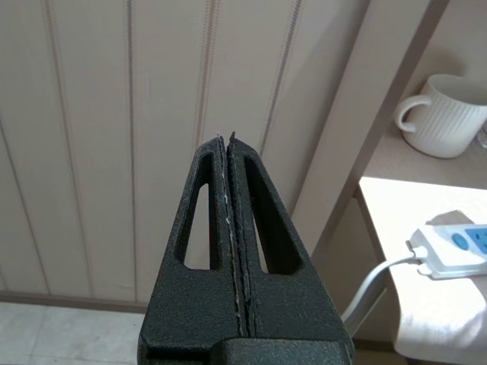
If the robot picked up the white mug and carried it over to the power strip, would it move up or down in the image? down
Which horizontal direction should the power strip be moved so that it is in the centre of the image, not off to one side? left
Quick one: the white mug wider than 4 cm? yes
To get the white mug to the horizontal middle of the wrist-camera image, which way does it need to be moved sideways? left
